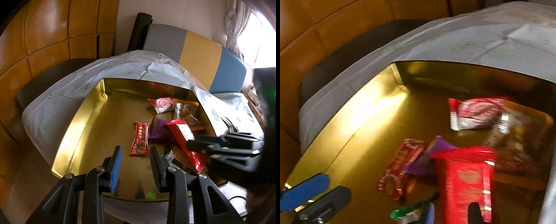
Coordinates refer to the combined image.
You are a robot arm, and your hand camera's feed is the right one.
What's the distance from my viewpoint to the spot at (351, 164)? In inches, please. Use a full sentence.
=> The distance between the lens and the spot at (351, 164) is 10.0 inches.
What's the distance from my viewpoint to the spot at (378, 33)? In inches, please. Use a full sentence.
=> The distance between the lens and the spot at (378, 33) is 29.6 inches.
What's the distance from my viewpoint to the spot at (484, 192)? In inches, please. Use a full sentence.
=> The distance between the lens and the spot at (484, 192) is 5.5 inches.
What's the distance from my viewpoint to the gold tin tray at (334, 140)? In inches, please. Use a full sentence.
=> The distance between the lens and the gold tin tray at (334, 140) is 10.7 inches.
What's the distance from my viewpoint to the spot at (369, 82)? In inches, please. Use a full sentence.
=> The distance between the lens and the spot at (369, 82) is 12.1 inches.
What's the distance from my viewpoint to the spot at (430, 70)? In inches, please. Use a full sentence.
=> The distance between the lens and the spot at (430, 70) is 12.2 inches.
